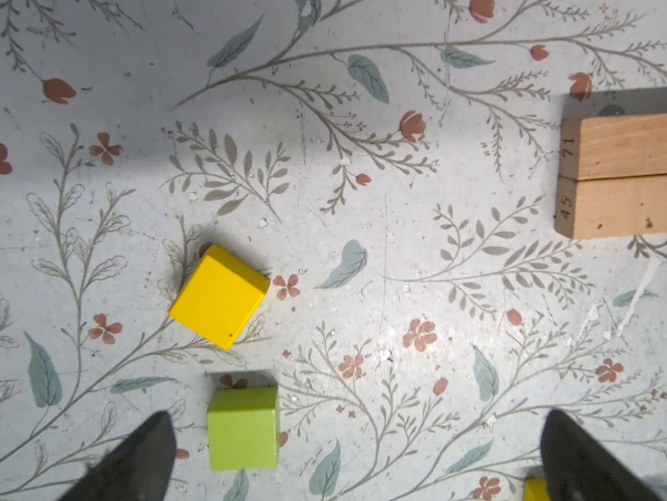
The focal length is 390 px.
If a person described the tan bars @ 647,172 as being to the left of the yellow cube @ 219,297 here, did they make an error?
yes
A speaker who always confuses left and right asks for 'the left one' of the lime-green cube @ 242,428 and the tan bars @ 647,172 in this picture. Which do they actually want, the tan bars @ 647,172 or the lime-green cube @ 242,428?
the tan bars
In a coordinate system for this image where y increases upward, would the tan bars @ 647,172 get a lower y value than the lime-green cube @ 242,428?
no
